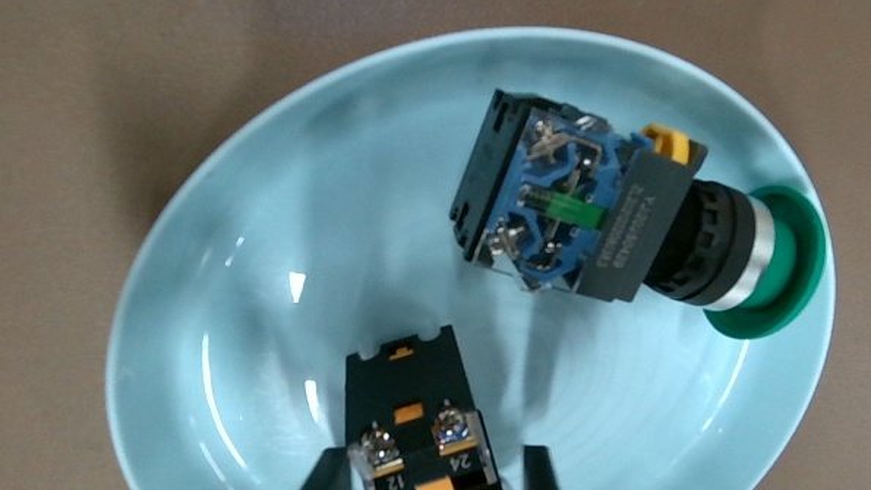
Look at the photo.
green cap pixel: [795, 265]
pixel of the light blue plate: [221, 344]
